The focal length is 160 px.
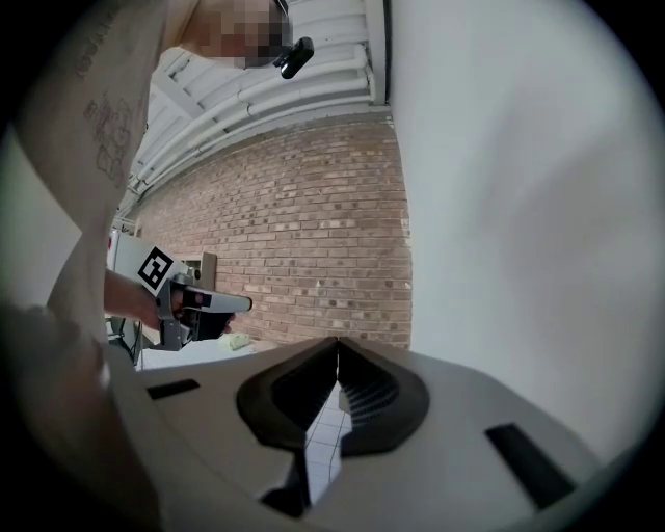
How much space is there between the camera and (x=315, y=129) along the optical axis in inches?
42.35

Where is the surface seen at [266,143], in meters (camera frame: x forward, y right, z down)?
(1.162, -0.642, -1.112)

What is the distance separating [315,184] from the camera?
1.00 meters

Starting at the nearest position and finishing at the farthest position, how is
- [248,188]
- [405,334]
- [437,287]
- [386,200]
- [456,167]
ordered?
[456,167] → [437,287] → [405,334] → [386,200] → [248,188]

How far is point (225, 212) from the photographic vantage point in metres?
1.14

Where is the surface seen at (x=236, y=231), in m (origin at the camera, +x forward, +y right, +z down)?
(1.089, -0.779, -0.262)

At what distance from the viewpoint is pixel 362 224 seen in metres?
0.90

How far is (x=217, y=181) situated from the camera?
1232mm

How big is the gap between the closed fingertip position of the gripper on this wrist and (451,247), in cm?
47.7

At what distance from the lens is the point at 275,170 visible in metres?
1.08

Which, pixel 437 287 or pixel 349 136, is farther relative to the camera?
pixel 349 136

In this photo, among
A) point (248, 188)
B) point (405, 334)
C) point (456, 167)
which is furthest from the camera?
point (248, 188)

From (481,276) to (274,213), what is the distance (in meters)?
1.14

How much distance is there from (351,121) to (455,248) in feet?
4.35

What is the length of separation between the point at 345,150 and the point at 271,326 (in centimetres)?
133.3

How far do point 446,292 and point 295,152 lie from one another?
1356 mm

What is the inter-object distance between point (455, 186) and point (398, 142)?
871 millimetres

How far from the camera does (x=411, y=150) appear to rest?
675mm

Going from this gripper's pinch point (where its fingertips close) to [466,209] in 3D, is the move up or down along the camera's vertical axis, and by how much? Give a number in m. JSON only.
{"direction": "up", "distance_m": 0.195}

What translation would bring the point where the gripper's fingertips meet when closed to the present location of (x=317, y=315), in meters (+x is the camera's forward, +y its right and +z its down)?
(0.788, -0.105, 0.245)

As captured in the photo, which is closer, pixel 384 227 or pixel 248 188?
pixel 384 227

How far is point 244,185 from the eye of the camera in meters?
1.14

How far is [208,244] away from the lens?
114.4 centimetres

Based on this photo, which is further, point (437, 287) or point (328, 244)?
point (328, 244)

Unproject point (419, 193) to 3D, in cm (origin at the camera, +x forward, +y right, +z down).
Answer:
(66.0, 39.4, -33.9)

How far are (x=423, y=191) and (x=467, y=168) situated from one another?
332 millimetres

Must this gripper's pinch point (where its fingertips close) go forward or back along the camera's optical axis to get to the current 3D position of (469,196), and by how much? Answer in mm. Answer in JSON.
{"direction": "forward", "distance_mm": 195}
